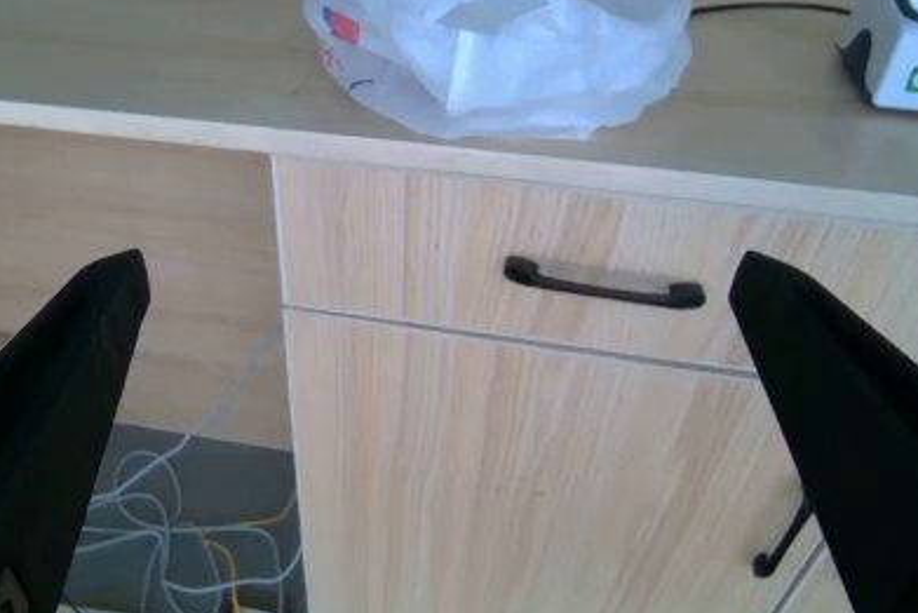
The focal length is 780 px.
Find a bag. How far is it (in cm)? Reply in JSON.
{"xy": [534, 48], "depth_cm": 36.4}
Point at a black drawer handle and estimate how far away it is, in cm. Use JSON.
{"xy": [684, 294], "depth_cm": 44.9}
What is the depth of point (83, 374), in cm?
10.0
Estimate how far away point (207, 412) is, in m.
1.284
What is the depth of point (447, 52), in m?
0.376
